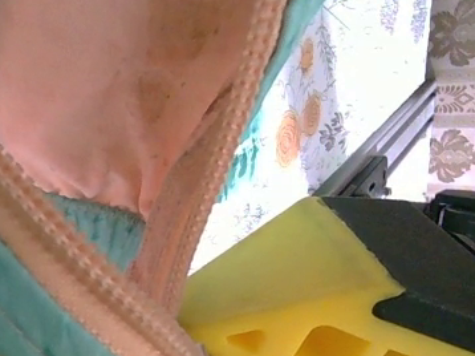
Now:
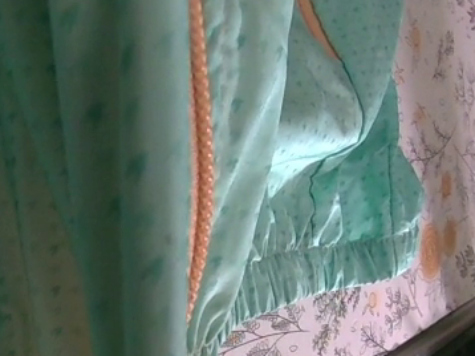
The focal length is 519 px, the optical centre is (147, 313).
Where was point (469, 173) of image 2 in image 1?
[338, 27]
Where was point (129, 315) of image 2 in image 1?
moved
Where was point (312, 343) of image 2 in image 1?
hidden
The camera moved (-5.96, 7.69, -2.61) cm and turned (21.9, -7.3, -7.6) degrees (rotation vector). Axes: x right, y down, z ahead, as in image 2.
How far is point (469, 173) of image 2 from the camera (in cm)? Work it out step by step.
Match in image 1: (338, 27)
Lens distortion: small
With the camera's turn undone = (338, 27) rotated by (-21.9, 7.3, 7.6) degrees = (412, 270)
Parallax in y = 270 - 173 = 97 px
Pixels from centre = 270 - 313 = -43 px
Depth = (focal length * move down - pixels from centre * move ahead) / parallax = (519 * 7.69 - (-43) * (-2.61)) / 97 = (3991.11 - 112.23) / 97 = 3878.88 / 97 = 40.0 cm
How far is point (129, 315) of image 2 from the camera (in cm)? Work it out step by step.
Match in image 1: it moved, so can't triangulate
Depth ≈ 7.0 cm
